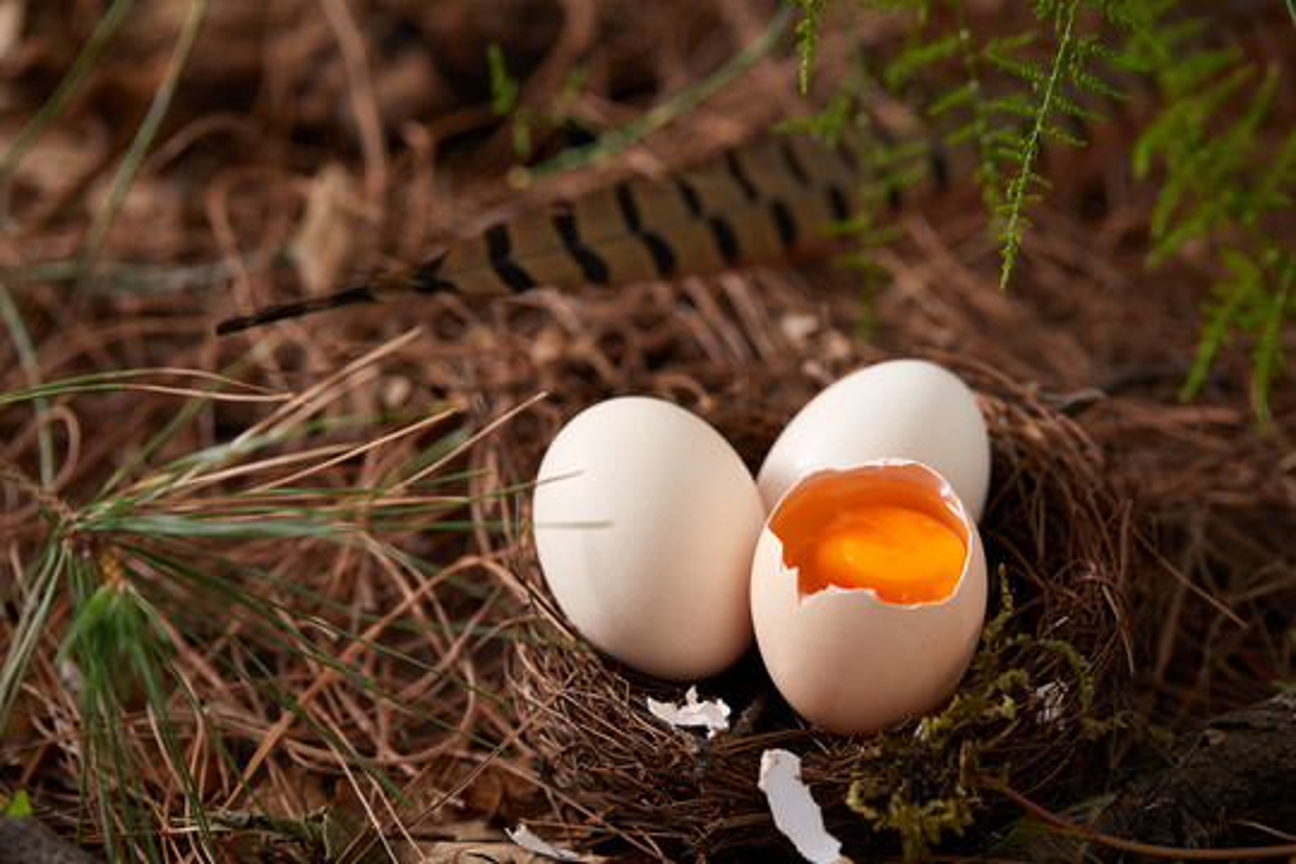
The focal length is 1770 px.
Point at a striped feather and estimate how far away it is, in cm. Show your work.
Position in the image: (634, 229)
Edges: (217, 330), (937, 171)
Size in the image = √((937 - 217)² + (330 - 171)²) = 737 px
Actual size ≈ 17.4 cm
Distance = focal length × actual size / size in the image = 1770 × 17.4 / 737 = 41.8 cm
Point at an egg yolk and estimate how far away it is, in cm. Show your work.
Position in the image: (884, 555)
Edges: (798, 553), (966, 555)
Size in the image = √((966 - 798)² + (555 - 553)²) = 168 px
Actual size ≈ 3.1 cm
Distance = focal length × actual size / size in the image = 1770 × 3.1 / 168 = 32.7 cm
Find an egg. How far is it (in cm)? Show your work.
Position in the image: (649, 536)
Edges: (606, 402), (697, 678)
Size in the image = √((697 - 606)² + (678 - 402)²) = 291 px
Actual size ≈ 5.4 cm
Distance = focal length × actual size / size in the image = 1770 × 5.4 / 291 = 32.8 cm
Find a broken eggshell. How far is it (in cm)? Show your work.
Position in the image: (858, 627)
Edges: (838, 733), (901, 459)
Size in the image = √((901 - 838)² + (733 - 459)²) = 281 px
Actual size ≈ 5.0 cm
Distance = focal length × actual size / size in the image = 1770 × 5.0 / 281 = 31.5 cm
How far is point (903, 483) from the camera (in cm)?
33.1
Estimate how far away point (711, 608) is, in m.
0.329
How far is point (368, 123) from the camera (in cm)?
50.2
